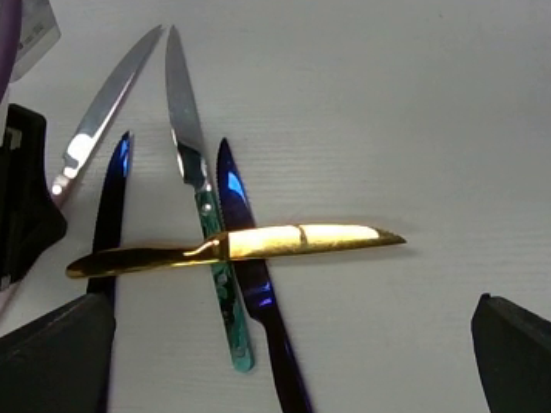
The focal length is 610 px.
> How much space is there between your fingertips and the gold knife seen at (247, 245)? A rough figure will do.
approx. 22 centimeters
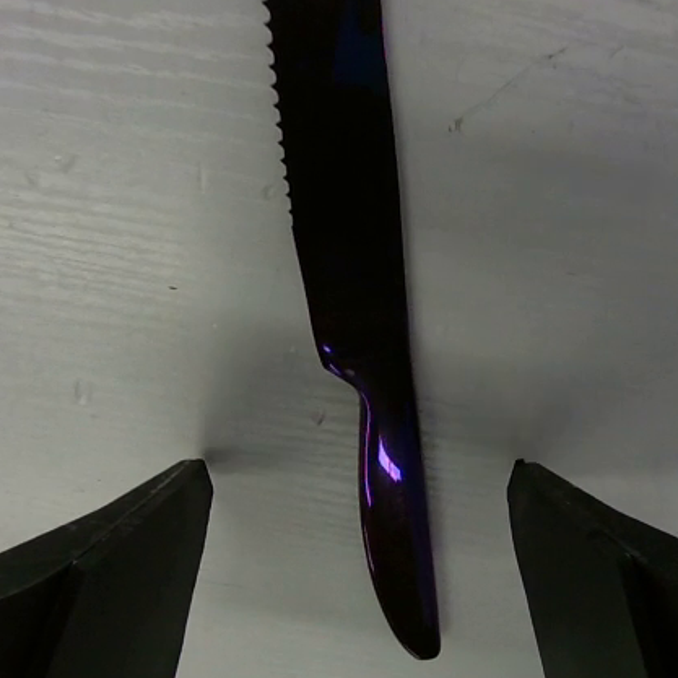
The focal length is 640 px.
> How much space is there between your fingertips and the dark blue-purple knife? A rough figure will do.
approx. 4 centimeters
